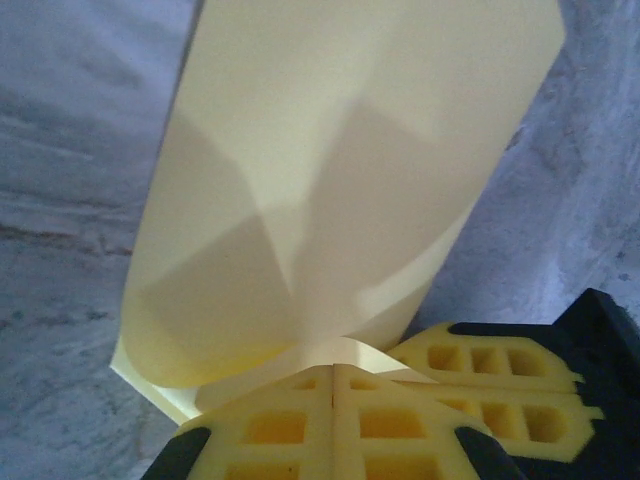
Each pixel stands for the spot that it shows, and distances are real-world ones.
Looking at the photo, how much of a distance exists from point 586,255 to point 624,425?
0.28 meters

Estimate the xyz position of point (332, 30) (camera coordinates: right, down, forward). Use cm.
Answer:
(0.1, -3.3, 6.2)

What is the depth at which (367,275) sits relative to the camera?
4.04 inches

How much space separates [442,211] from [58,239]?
0.10 meters

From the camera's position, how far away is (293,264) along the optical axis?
0.08 m

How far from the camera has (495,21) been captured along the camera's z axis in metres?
0.09

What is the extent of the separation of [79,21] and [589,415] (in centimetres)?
13.4

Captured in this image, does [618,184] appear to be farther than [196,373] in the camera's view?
Yes

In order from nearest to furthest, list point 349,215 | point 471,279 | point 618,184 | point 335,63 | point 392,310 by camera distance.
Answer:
point 335,63 → point 349,215 → point 392,310 → point 471,279 → point 618,184

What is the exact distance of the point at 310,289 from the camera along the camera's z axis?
8.9cm

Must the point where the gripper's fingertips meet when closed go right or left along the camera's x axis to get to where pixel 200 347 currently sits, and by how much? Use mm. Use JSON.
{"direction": "left", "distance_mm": 25}

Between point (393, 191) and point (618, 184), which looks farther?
point (618, 184)

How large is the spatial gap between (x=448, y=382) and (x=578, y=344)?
0.193 ft

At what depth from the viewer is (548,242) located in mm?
225

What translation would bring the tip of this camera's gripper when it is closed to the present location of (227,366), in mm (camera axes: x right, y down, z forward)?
(-21, -9, -12)

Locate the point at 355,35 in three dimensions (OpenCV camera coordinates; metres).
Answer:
(0.005, -0.034, 0.065)

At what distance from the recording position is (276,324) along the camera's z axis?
0.09 meters

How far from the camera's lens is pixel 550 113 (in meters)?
0.14

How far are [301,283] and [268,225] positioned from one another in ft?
0.06

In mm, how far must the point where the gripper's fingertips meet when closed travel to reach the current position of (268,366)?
16

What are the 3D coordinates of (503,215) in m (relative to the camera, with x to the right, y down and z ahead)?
(0.071, -0.010, 0.155)

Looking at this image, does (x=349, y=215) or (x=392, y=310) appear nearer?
(x=349, y=215)

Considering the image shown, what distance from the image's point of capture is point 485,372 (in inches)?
4.76

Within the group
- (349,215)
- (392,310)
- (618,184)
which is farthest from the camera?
(618,184)

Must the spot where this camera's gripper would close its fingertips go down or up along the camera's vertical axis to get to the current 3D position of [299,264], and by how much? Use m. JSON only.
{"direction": "up", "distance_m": 0.030}

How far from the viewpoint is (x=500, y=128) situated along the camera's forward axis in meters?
0.12
